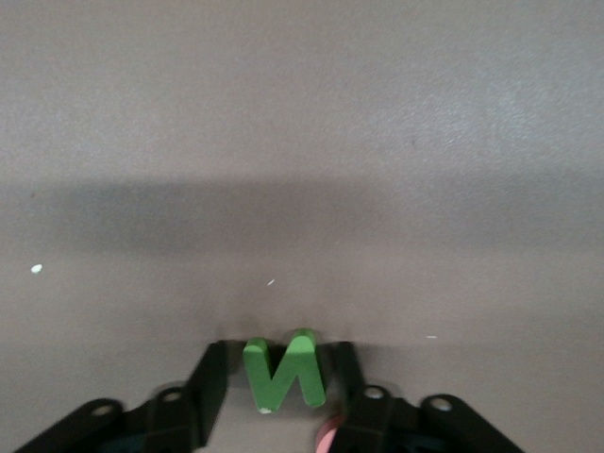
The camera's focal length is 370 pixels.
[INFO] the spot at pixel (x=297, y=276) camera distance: 6.0 in
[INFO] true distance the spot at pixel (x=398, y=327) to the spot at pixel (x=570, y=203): 3.3 in
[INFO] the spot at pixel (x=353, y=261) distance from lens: 5.9 in
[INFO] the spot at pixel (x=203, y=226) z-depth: 5.9 in
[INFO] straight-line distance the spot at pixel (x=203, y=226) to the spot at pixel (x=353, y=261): 2.5 in
